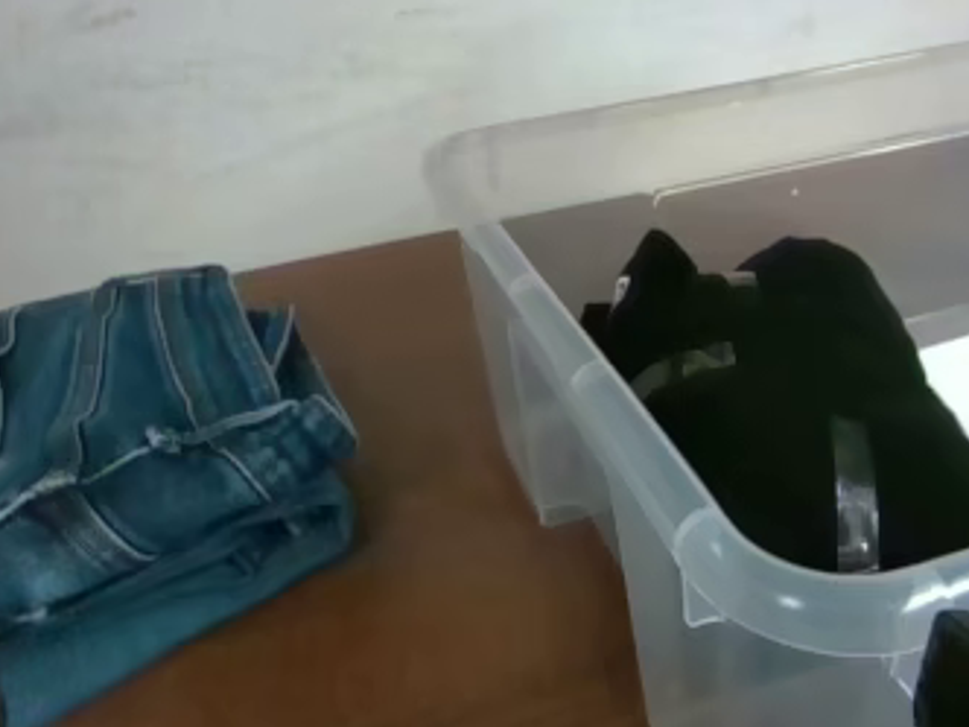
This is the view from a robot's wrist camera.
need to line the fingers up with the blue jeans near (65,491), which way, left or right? Horizontally, the blue jeans near (65,491) is offset from the gripper to the left.
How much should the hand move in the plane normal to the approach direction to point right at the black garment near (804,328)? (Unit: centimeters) The alignment correction needed for the black garment near (804,328) in the gripper's own frame is 12.3 cm to the right and 7.9 cm down.
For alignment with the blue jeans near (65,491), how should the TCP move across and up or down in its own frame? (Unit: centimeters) To center the blue jeans near (65,491) on the tool axis, the gripper moves 13.2 cm to the left and 11.2 cm down.
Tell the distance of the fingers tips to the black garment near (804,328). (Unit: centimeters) The black garment near (804,328) lies roughly 28.1 cm from the fingertips.
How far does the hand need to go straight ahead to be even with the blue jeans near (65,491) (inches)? The blue jeans near (65,491) lies ahead of the gripper tips, along the gripper axis, by 7.3 in.
